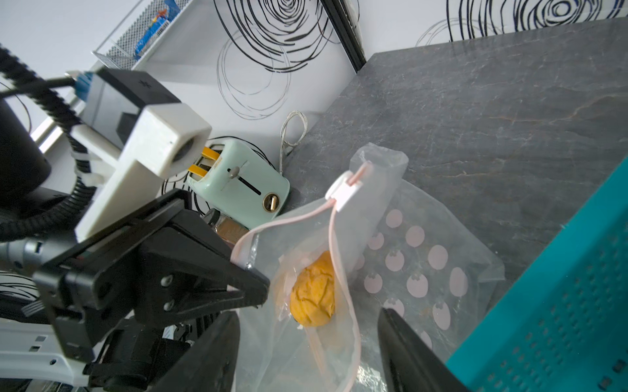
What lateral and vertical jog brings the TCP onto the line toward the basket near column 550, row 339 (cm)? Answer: Approximately 15.0cm right and 4.8cm down.
